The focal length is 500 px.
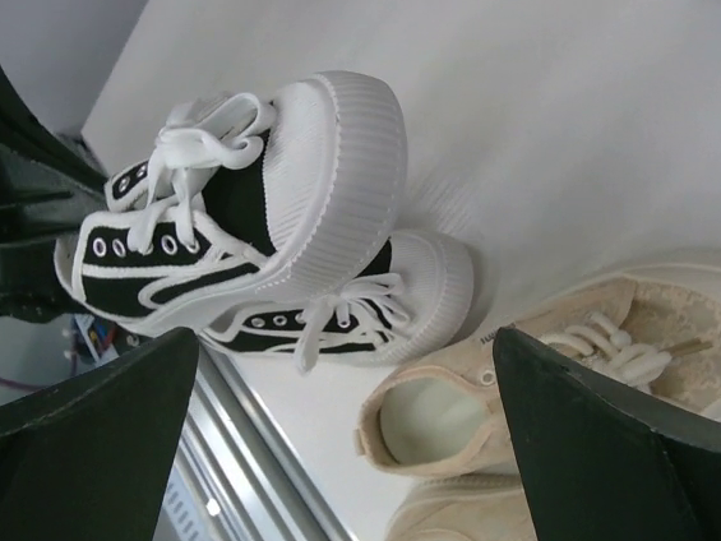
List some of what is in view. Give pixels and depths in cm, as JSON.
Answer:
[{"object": "tilted sneaker", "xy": [282, 175], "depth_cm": 18.4}, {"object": "mate", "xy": [396, 295], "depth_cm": 33.2}]

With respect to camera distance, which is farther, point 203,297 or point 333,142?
point 203,297

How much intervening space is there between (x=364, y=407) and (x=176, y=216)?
0.16 metres

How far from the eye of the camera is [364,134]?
0.568ft

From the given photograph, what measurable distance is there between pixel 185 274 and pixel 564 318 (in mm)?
192

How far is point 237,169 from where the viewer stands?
0.639 ft

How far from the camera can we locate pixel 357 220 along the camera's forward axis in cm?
18.1

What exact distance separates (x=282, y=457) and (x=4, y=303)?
0.991 ft

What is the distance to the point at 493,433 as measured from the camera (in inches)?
9.85

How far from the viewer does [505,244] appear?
34.6 centimetres

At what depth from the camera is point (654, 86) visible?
306 millimetres

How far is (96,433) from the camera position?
90 mm

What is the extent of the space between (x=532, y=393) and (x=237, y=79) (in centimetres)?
49.3

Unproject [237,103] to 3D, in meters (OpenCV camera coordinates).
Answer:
(-0.048, -0.066, 0.196)

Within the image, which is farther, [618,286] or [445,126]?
[445,126]

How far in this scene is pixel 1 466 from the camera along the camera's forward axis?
6.6 cm

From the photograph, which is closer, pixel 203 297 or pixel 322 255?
pixel 322 255

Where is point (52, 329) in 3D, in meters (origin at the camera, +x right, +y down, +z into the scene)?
(-0.414, 0.080, 0.664)
